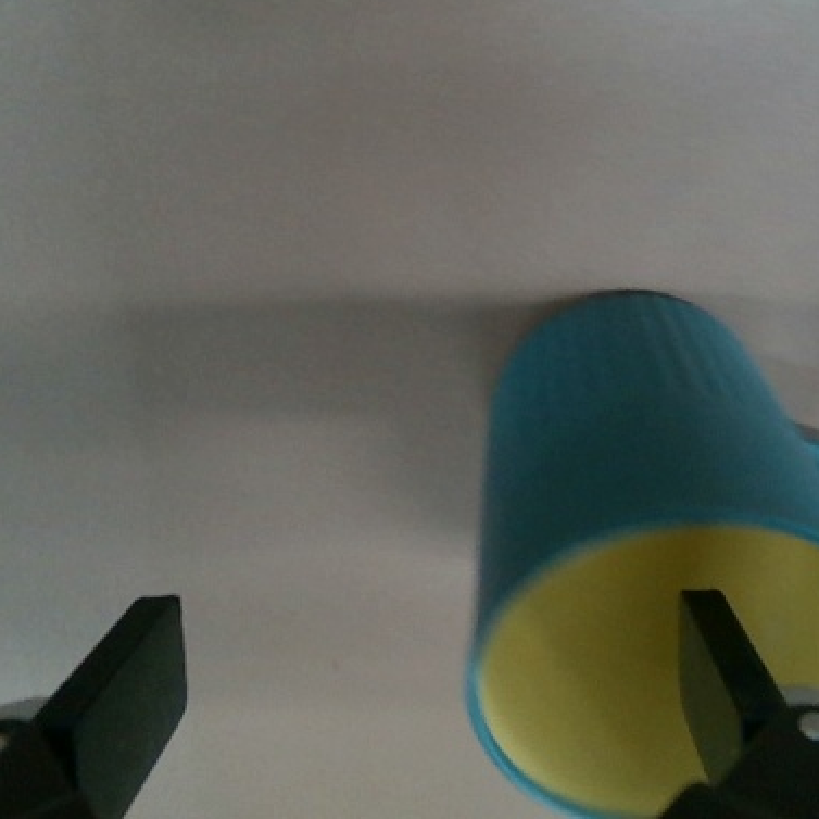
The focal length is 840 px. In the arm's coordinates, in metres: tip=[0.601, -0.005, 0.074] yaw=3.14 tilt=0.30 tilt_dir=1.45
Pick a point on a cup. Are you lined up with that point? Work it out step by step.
Cup: at (657, 494)
Spot straight below the gripper: (454, 416)
Gap right in the picture ≈ 0.039 m
Gap up in the picture ≈ 0.034 m, after correcting for the viewing angle (in raw pixels, the point is below the landing spot)
Picture right, in the arm's axes = (cos(yaw), sin(yaw)) = (cos(3.14), sin(3.14)) = (-1.000, 0.002)
Picture up, in the arm's axes = (-sin(yaw), cos(yaw)) = (-0.002, -1.000)
Move = gap right · picture right + gap up · picture up = 0.039 · (-1.000, 0.002) + 0.034 · (-0.002, -1.000) = (-0.039, -0.034) m
New position = tip + move = (0.601, -0.005) + (-0.039, -0.034) = (0.562, -0.039) m
Distance to move = √((-0.039)² + (-0.034)²) = 0.052 m
Lined up (within 0.02 m)? 0.052 ≥ 0.02, so no
